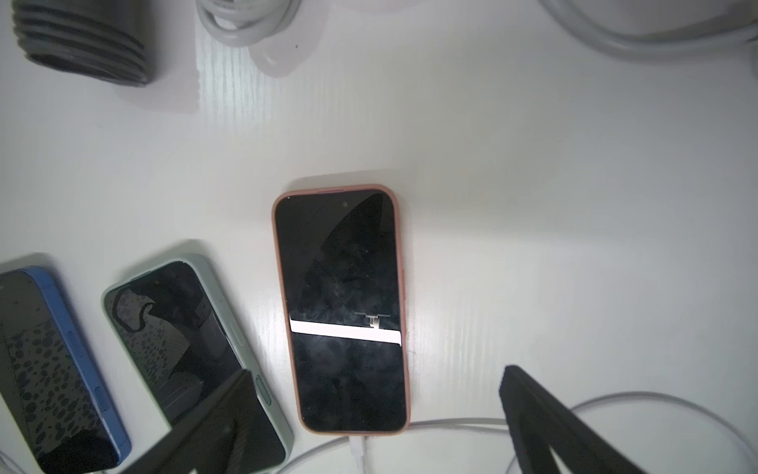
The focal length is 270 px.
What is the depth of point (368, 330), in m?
0.16
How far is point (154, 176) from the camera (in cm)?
16.7
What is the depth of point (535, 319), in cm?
16.7
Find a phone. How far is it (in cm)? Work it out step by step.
Pixel: (338, 226)
Opposite edges: (333, 188), (353, 433)
Size in pixels = √((353 - 333)² + (433 - 188)²) = 246 px
True size ≈ 14.7 cm
Distance from the camera = focal length × true size / size in pixels = 270 × 14.7 / 246 = 16.1 cm
